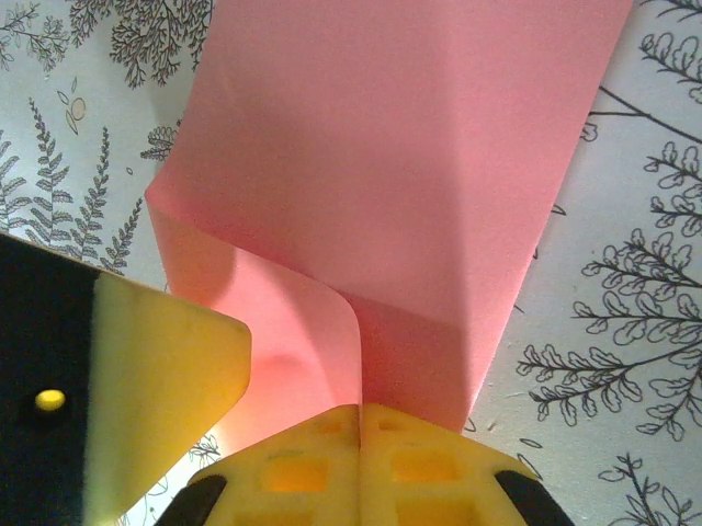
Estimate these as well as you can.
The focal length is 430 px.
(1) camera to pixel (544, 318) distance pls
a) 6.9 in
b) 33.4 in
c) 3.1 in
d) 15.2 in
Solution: c)
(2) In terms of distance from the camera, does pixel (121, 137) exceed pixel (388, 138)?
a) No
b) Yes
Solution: b)
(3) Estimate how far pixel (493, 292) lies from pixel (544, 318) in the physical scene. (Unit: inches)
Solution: 0.4 in
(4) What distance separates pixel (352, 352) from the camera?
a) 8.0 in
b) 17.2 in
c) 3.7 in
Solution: c)
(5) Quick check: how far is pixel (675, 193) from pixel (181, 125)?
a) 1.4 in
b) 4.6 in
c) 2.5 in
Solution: b)
